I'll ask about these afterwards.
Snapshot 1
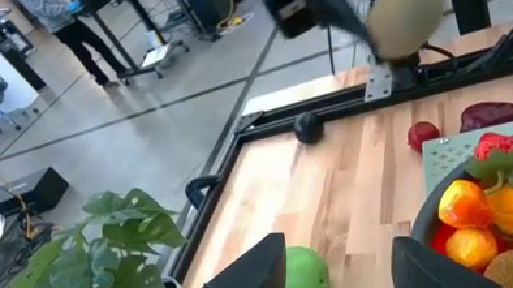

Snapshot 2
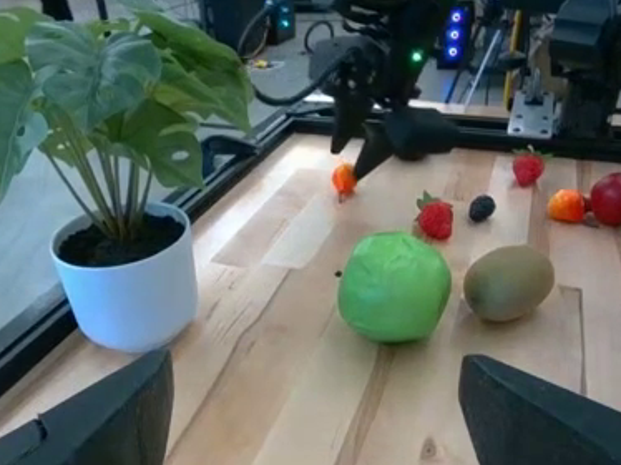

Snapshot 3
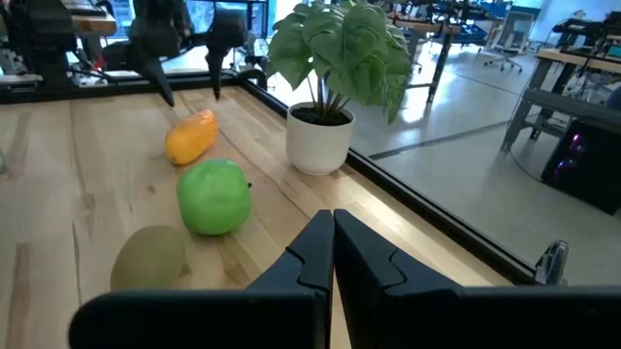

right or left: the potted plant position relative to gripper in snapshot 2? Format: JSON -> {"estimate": "left"}
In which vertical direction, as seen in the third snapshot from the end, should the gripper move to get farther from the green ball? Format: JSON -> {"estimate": "up"}
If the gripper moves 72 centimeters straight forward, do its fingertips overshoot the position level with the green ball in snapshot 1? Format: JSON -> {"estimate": true}
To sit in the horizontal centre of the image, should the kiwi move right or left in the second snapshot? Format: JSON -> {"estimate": "left"}
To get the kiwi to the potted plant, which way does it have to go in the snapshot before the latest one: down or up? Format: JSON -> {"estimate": "up"}
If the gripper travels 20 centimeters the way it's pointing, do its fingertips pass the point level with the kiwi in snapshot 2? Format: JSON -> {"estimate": false}
